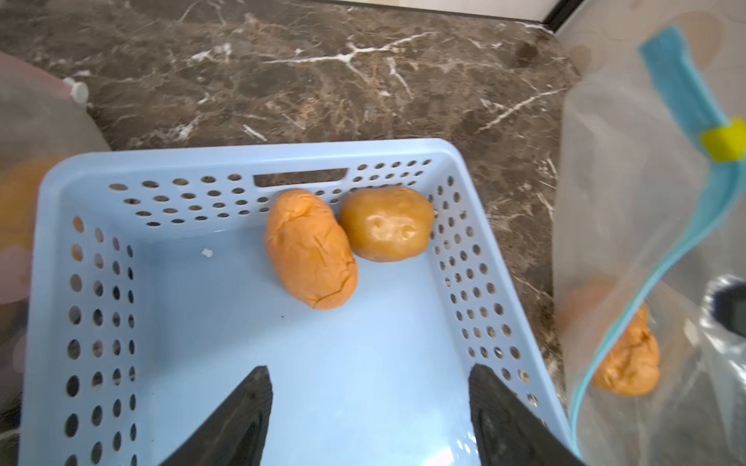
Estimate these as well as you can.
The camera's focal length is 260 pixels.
[request] Is the smoother tan potato @ x=387, y=223 right or left of the gripper's fingertips from this viewpoint? Answer in JSON.
[reply] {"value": "right"}
[request] Which side should the gripper move toward to increase its distance from the wrinkled orange potato @ x=311, y=249? Answer in JSON.
[reply] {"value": "right"}
